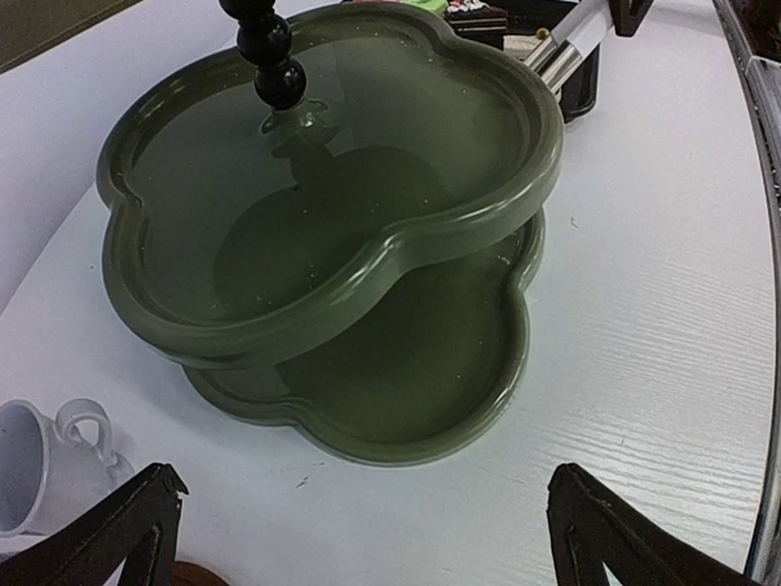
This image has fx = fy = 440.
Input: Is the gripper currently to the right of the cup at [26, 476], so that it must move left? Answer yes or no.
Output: yes
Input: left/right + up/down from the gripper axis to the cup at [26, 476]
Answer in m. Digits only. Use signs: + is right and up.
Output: (-0.23, -0.13)
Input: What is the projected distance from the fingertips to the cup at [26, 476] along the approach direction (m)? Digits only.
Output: 0.07
